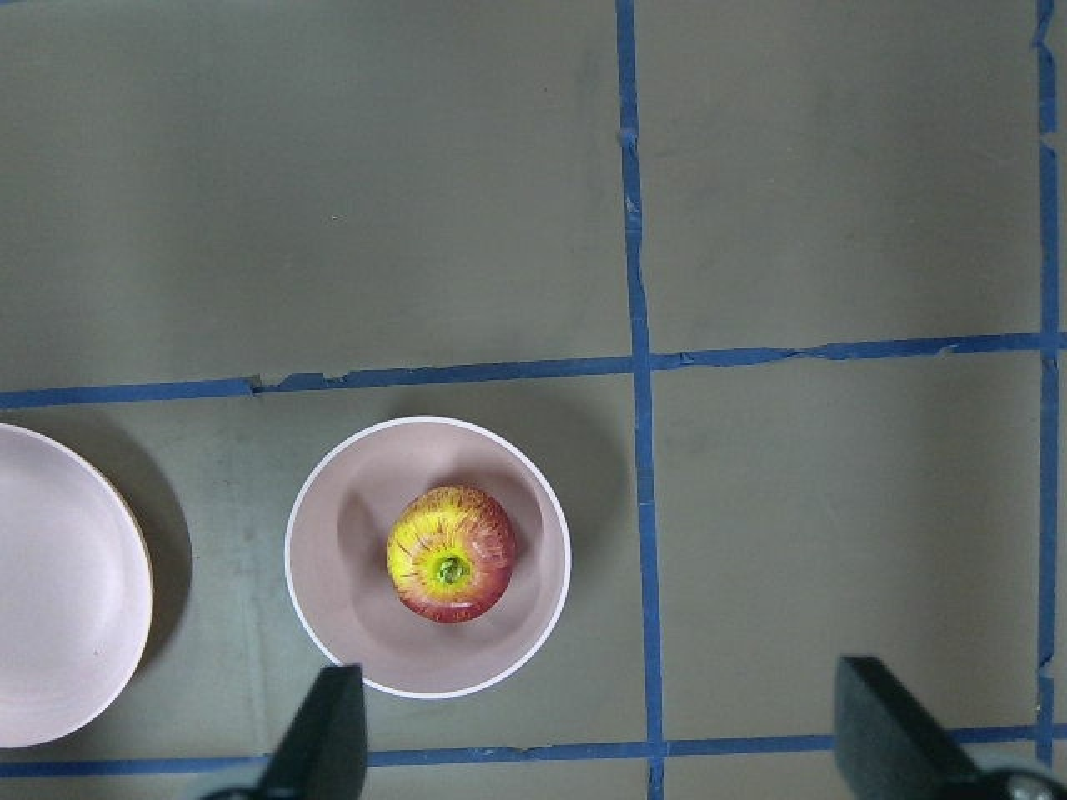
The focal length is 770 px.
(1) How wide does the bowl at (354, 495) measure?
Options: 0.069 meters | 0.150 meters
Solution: 0.150 meters
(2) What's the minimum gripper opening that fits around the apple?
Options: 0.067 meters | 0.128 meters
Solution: 0.067 meters
